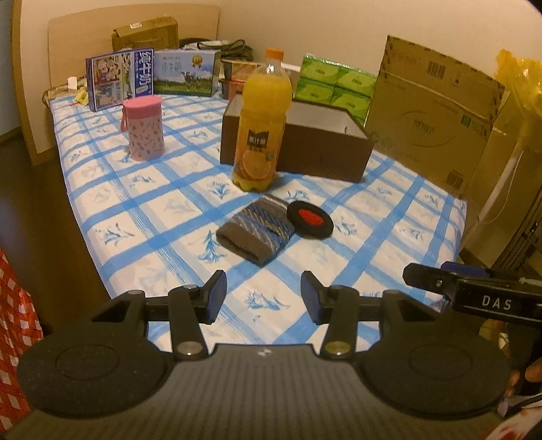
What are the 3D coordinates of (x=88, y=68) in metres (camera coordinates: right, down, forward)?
(-0.652, -0.543, 0.647)

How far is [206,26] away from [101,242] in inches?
77.84

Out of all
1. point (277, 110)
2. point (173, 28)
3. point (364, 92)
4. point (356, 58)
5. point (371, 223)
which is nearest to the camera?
point (277, 110)

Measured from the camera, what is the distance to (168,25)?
47.18 inches

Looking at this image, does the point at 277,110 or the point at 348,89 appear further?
the point at 348,89

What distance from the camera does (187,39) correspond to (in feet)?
4.809

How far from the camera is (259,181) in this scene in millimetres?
492

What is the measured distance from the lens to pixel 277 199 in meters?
0.462

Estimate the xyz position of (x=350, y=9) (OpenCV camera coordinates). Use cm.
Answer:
(47.4, -113.2, 99.4)

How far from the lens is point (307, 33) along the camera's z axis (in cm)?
124.4

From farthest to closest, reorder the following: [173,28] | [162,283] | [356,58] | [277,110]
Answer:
[173,28] → [356,58] → [277,110] → [162,283]

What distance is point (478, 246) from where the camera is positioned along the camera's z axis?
977mm

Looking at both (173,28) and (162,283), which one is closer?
(162,283)

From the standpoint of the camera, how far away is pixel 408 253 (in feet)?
1.397

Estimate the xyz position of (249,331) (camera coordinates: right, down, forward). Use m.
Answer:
(-0.019, 0.141, 0.282)

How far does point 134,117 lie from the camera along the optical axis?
46.2cm

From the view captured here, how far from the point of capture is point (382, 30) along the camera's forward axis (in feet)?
3.122

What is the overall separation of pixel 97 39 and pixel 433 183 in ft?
6.254

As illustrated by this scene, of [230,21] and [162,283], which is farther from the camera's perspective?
[230,21]

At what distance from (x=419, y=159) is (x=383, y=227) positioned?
0.387 metres

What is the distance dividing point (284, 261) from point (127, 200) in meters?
0.305

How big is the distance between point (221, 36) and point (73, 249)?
1.869 metres

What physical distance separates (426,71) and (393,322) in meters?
0.784
